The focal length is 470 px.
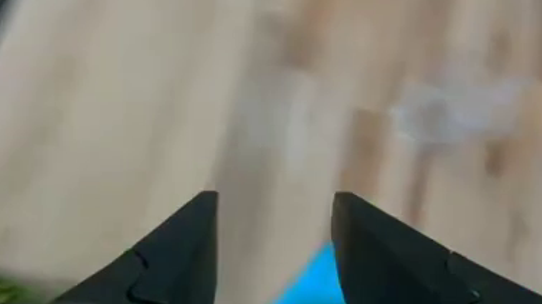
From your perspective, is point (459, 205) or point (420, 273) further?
point (459, 205)

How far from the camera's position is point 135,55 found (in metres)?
0.375

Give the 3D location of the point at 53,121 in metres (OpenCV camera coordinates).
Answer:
(-0.169, -0.024, 0.350)

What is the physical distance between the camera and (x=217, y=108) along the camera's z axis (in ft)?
1.252

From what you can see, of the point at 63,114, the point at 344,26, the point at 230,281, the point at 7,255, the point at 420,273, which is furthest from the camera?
the point at 344,26

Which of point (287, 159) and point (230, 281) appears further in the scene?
point (287, 159)

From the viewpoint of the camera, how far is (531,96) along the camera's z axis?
504 millimetres

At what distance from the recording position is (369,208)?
9.7 cm

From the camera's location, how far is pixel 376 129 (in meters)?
0.458

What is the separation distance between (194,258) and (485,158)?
46.2 centimetres

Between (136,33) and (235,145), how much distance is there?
0.429 ft

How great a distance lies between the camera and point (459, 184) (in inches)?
18.29

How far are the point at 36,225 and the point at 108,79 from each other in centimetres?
12.5

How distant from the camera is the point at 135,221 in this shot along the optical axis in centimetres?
35.0

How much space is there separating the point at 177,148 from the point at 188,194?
3.8 centimetres

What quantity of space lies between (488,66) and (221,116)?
11.87 inches

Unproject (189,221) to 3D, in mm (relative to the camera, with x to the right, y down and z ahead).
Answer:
(-15, 13, 87)

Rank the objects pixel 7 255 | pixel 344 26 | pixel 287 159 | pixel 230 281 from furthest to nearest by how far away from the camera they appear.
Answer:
pixel 344 26 > pixel 287 159 > pixel 230 281 > pixel 7 255

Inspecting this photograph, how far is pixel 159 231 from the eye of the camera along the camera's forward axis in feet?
0.270

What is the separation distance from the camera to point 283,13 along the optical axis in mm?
464

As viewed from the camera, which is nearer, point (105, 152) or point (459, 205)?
point (105, 152)

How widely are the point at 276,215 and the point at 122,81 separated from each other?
0.177 m

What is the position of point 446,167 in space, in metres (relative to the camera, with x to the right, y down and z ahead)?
(0.171, 0.014, 0.466)
